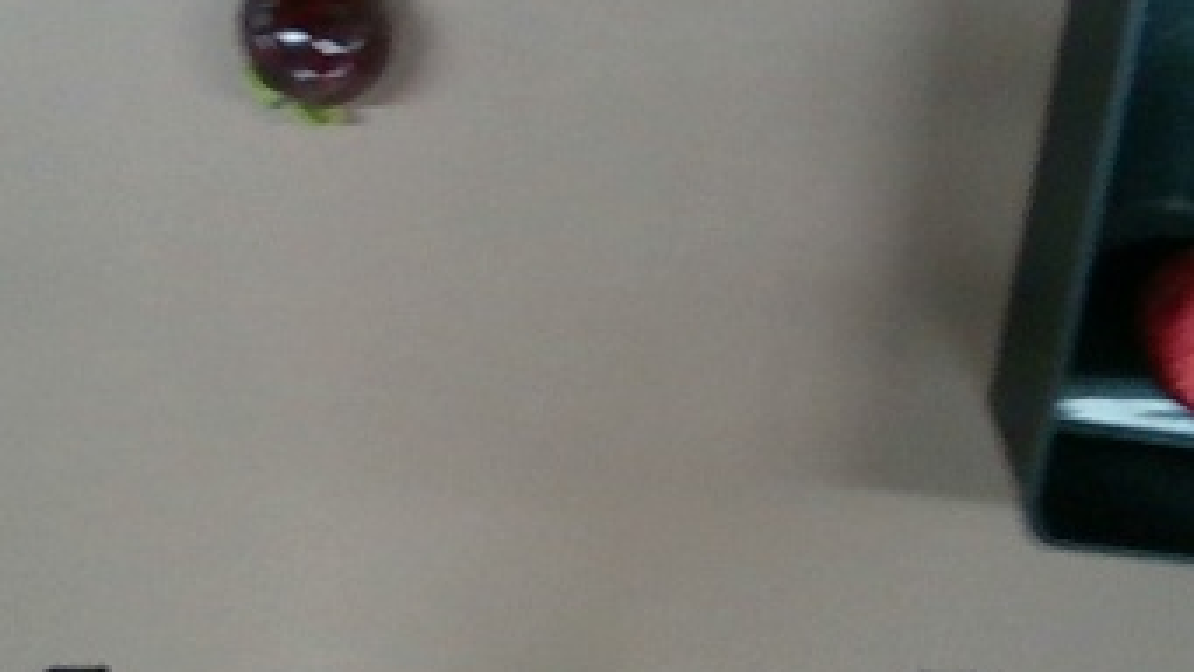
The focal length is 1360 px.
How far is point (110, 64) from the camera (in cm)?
58.5
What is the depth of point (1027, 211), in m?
0.581
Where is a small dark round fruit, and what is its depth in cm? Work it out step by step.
Position in the image: (313, 15)
Opposite edges: (243, 36), (390, 36)
Apparent size = 390 − 243 = 147 px
Actual size ≈ 5.7 cm
Depth = focal length × actual size ÷ apparent size = 1360 × 5.7 ÷ 147 = 52.7 cm
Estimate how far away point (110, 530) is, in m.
0.641
